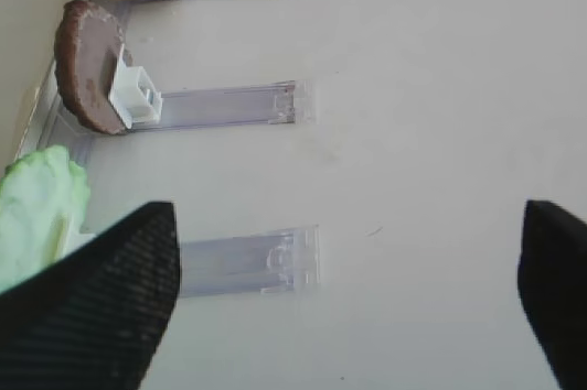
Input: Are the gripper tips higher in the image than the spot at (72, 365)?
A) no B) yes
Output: B) yes
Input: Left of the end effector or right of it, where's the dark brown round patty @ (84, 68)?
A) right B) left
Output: B) left
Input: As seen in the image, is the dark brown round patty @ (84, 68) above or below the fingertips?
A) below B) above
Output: B) above
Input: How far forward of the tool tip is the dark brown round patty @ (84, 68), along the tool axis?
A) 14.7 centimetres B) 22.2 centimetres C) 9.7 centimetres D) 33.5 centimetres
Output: B) 22.2 centimetres
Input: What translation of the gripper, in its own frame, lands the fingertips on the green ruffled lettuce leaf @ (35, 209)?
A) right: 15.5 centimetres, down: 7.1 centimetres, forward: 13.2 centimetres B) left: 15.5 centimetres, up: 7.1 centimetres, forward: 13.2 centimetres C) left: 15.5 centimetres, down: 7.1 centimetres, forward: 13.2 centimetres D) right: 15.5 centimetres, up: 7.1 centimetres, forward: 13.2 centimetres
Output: C) left: 15.5 centimetres, down: 7.1 centimetres, forward: 13.2 centimetres
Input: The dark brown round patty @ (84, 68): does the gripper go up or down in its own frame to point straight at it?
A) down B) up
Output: A) down
